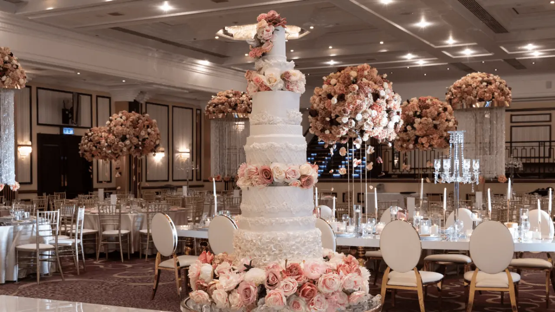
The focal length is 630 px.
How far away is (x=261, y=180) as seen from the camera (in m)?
3.09

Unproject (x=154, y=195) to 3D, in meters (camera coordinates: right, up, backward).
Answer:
(-2.97, -0.96, -15.23)

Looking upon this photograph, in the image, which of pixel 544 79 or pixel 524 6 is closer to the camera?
pixel 524 6

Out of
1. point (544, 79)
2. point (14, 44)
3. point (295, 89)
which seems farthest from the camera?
point (544, 79)

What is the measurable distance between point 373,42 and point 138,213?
298 inches

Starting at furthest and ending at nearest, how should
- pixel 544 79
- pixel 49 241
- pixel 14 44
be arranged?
pixel 544 79 → pixel 14 44 → pixel 49 241

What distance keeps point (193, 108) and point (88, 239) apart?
462 inches

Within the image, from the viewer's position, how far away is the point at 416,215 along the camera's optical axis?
7156mm

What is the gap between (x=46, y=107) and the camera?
1652 cm

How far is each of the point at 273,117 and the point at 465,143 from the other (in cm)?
921

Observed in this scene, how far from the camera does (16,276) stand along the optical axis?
8.38 meters

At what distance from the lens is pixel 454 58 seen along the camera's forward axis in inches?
642

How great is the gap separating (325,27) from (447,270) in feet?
23.6

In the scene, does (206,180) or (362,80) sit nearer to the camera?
(362,80)

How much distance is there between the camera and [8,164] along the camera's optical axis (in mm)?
8891

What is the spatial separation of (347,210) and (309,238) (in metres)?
8.51

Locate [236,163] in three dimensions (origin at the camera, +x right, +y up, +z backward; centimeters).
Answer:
(-82, -14, -1256)

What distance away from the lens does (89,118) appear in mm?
17859

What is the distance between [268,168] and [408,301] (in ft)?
14.4

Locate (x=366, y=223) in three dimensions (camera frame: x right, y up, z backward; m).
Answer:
(1.04, -0.79, -7.36)

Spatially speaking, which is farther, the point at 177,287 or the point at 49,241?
the point at 49,241

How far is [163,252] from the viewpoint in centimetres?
659

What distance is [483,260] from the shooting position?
223 inches
